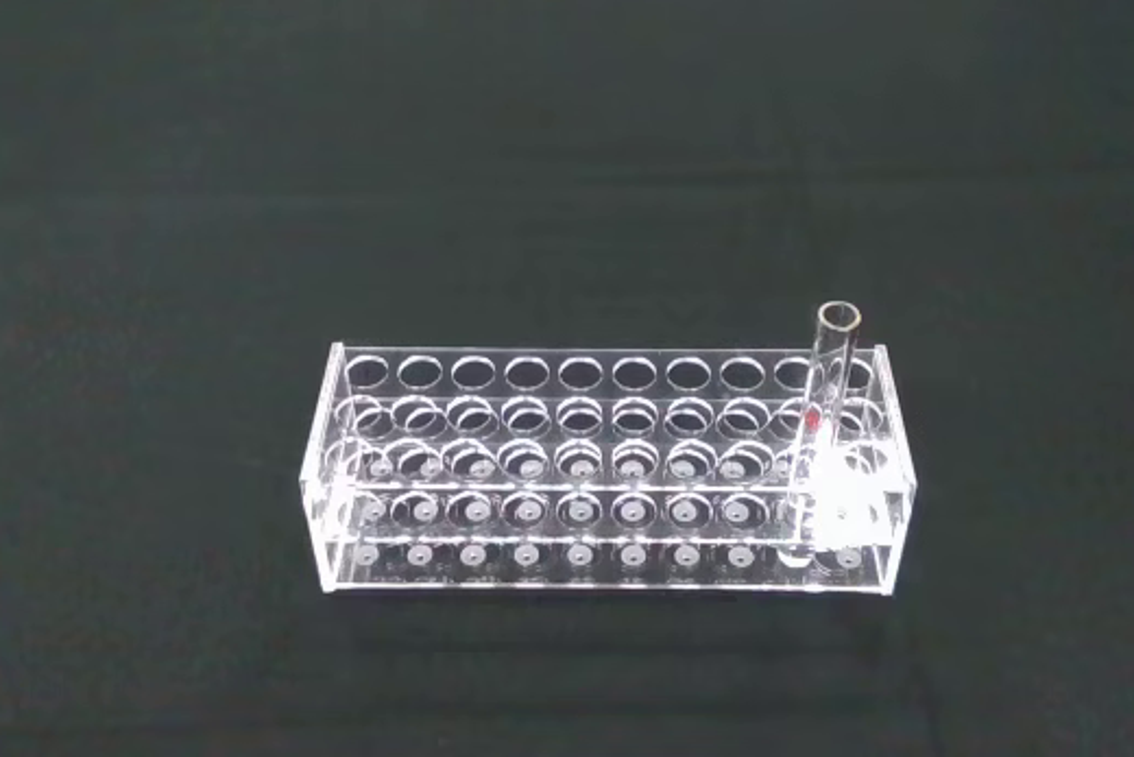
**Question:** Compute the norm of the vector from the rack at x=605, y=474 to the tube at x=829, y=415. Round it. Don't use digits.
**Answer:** Four inches.

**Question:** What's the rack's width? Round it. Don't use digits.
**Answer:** Four inches.

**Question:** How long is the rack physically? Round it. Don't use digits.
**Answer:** Ten inches.

